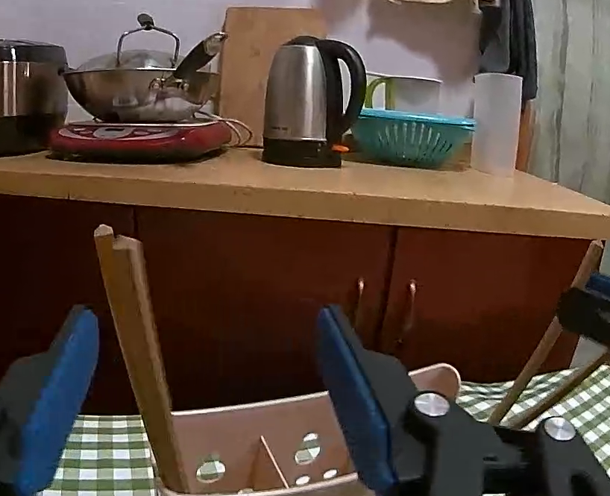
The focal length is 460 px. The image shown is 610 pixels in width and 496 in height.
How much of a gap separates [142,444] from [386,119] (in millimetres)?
695

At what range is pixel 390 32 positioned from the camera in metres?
1.04

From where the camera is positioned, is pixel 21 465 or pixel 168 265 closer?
pixel 21 465

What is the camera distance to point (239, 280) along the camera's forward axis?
2.093 feet

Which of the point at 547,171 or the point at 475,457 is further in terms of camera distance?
the point at 547,171

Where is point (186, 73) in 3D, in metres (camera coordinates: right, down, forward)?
(-0.181, -0.275, 0.669)

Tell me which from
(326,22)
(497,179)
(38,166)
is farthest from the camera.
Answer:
(326,22)

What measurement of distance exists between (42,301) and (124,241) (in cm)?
65.0

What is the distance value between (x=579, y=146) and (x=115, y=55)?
1.45 m

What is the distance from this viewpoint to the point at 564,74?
1.29 meters

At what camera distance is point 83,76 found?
0.72m

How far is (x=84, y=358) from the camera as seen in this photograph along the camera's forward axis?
0.10m

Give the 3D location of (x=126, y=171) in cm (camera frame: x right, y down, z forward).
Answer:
(-26.0, -11.0, 63.0)

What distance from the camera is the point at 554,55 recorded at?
1.28m

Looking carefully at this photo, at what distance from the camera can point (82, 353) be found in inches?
3.94

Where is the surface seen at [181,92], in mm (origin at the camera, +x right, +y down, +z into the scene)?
(-218, -281, 778)

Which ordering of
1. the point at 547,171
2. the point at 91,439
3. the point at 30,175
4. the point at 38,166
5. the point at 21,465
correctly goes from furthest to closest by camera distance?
the point at 547,171 → the point at 38,166 → the point at 30,175 → the point at 91,439 → the point at 21,465

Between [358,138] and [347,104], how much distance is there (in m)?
0.16

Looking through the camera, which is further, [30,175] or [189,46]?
[189,46]

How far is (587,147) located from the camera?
1353mm

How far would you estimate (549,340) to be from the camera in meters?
0.23

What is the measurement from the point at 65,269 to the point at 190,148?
0.29m

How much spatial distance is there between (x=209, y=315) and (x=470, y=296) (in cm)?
38.2
